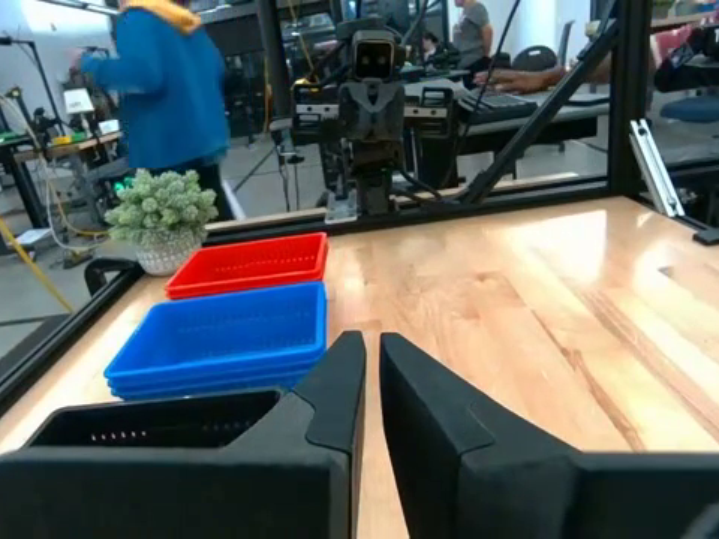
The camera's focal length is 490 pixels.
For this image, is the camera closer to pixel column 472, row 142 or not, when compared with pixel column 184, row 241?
no
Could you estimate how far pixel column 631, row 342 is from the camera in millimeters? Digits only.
395
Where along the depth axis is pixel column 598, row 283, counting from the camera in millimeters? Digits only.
492
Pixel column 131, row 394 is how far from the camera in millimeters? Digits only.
313
